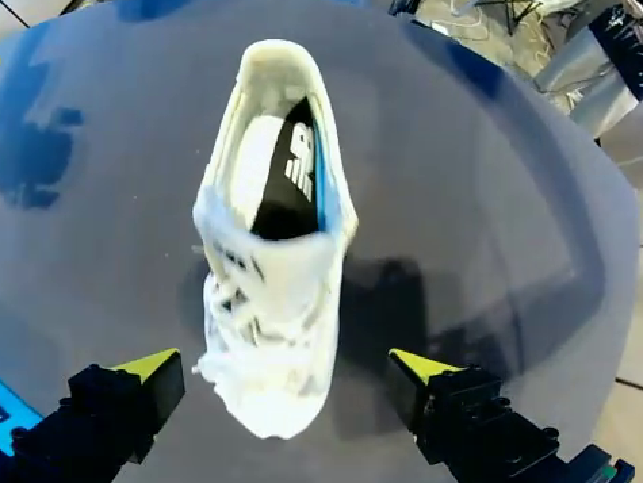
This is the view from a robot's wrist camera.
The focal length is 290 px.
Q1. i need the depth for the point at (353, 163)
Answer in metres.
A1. Roughly 0.259m

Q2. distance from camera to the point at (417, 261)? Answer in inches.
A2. Roughly 10.3in

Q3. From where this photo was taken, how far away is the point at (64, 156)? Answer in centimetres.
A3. Roughly 22.3cm

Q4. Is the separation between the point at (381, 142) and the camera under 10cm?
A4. No

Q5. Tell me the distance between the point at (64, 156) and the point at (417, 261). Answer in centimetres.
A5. Roughly 40.9cm

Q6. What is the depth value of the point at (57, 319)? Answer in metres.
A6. Roughly 0.211m

